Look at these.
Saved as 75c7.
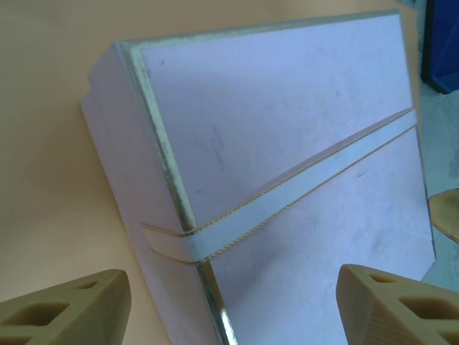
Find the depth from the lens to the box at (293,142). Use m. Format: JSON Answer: {"result_m": 0.10}
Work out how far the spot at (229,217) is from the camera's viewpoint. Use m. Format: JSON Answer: {"result_m": 0.09}
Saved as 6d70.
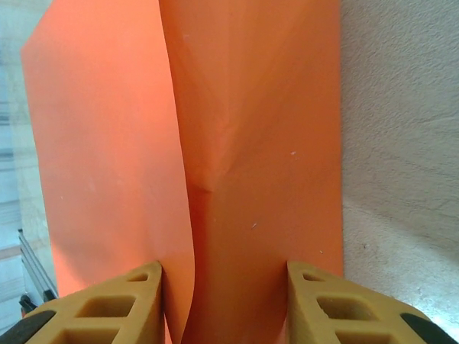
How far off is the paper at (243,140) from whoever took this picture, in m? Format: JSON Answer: {"result_m": 0.08}
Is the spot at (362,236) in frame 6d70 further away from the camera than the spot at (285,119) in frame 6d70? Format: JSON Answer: {"result": true}
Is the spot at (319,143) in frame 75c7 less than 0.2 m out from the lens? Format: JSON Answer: {"result": true}
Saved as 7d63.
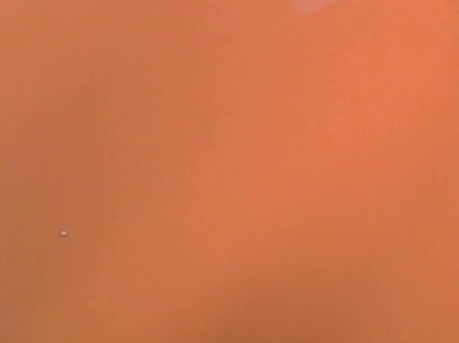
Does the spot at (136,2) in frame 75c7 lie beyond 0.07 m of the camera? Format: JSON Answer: {"result": true}
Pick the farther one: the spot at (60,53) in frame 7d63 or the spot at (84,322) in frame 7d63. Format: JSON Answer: {"result": "spot at (60,53) in frame 7d63"}
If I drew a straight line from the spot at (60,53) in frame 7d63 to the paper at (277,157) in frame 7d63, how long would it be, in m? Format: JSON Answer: {"result_m": 0.08}
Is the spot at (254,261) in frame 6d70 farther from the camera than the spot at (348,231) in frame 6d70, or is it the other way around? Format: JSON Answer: {"result": "spot at (348,231) in frame 6d70"}
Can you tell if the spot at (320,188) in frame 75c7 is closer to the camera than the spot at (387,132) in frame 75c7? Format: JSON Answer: {"result": true}
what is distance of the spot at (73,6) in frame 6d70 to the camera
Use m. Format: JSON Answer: {"result_m": 0.11}
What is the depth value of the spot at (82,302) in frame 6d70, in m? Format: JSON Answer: {"result_m": 0.07}
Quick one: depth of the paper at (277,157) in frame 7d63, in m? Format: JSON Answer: {"result_m": 0.16}
